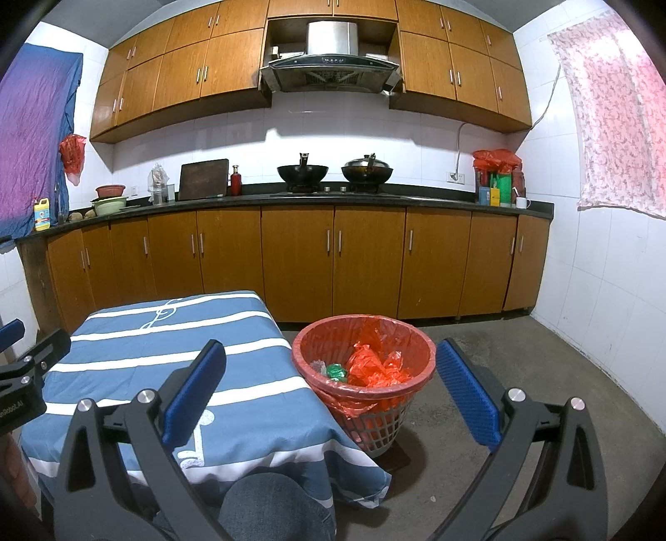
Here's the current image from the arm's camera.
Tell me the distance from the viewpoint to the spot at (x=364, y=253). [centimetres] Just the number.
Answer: 133
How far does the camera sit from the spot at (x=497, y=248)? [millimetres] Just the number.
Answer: 1321
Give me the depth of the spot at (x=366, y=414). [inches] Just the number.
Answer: 14
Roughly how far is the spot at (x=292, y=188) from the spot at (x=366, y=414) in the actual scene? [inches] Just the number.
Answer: 55
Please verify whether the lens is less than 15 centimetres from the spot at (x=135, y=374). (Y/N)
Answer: N
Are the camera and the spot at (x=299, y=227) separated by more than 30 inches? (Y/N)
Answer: Y
